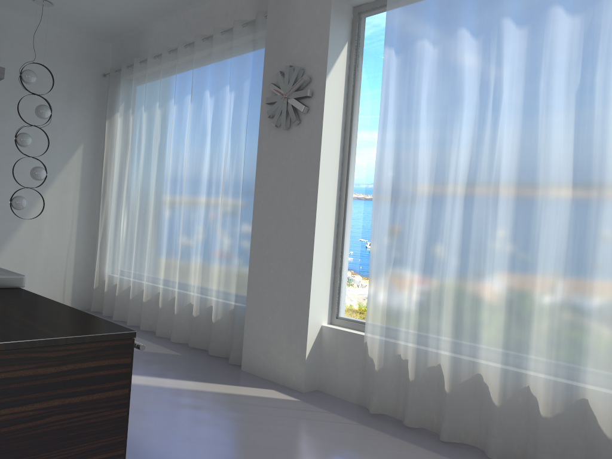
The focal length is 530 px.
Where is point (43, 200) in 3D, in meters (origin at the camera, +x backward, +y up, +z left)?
(-5.87, 0.32, 2.91)

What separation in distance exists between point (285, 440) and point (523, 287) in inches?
63.1

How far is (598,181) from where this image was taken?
2.73 metres

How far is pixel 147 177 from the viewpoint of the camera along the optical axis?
5983 millimetres

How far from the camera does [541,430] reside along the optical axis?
110 inches

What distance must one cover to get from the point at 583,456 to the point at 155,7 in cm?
554

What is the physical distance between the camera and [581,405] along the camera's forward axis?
2735 mm

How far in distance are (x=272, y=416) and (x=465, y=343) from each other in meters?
1.30

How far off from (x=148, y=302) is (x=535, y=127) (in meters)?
4.33

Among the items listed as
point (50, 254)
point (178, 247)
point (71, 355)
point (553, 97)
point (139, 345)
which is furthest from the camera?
point (50, 254)

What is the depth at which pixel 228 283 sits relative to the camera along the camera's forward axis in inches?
191

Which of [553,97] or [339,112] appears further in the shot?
[339,112]

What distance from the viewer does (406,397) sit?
341 centimetres

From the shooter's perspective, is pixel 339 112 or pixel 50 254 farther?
pixel 50 254

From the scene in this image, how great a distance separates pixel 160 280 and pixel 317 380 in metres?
2.43

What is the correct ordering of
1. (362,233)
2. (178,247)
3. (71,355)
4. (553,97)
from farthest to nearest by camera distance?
(178,247)
(362,233)
(553,97)
(71,355)

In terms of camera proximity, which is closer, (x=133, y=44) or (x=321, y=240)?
(x=321, y=240)

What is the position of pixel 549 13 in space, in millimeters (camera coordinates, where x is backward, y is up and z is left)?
(-2956, 1205, -1358)

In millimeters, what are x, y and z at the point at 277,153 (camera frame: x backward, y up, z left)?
(-4336, 623, 232)

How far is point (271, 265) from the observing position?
4.31 metres

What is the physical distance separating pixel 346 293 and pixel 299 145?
1208 mm

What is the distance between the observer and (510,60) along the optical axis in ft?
10.1

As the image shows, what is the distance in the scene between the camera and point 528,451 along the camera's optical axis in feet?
9.47
